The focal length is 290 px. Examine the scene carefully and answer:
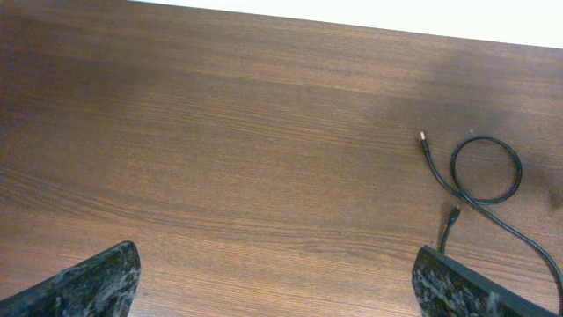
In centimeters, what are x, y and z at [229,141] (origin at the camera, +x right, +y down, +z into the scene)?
(-8.7, -2.9, 47.1)

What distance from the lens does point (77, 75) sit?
1.681 ft

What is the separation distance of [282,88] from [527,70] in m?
0.447

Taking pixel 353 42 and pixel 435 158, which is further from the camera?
pixel 353 42

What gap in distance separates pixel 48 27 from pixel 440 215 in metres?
0.779

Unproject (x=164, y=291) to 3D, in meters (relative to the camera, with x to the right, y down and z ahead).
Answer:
(-0.165, 0.184, 0.396)

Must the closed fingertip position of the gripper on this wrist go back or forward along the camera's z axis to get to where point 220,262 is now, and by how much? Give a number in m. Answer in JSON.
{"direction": "forward", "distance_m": 0.313}

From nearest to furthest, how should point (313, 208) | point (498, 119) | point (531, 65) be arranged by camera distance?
point (313, 208)
point (498, 119)
point (531, 65)

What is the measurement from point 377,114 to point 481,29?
260 millimetres

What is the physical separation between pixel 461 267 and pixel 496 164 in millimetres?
483

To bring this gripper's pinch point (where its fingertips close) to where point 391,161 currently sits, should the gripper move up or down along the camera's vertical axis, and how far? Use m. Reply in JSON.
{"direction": "up", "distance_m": 0.029}

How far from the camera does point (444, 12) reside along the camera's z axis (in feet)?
1.633

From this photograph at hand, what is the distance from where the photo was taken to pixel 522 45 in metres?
0.533

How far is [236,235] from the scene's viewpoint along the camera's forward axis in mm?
420

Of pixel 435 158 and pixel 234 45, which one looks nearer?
pixel 435 158

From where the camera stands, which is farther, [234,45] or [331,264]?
[234,45]

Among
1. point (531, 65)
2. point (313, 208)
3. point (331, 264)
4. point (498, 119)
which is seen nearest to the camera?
point (331, 264)

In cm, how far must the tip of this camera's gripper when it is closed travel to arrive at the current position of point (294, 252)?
33.4

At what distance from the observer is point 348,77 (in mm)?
510

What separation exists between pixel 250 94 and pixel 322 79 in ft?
0.429

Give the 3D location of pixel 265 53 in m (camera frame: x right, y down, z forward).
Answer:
(-0.031, -0.195, 0.527)

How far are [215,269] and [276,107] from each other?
10.70 inches

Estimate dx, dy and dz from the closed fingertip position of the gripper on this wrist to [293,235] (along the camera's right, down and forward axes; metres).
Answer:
(0.017, 0.079, 0.325)

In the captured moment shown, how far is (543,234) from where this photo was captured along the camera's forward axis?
0.421 m

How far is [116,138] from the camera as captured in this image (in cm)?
47.2

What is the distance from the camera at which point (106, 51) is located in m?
0.530

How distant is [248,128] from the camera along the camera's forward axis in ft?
1.570
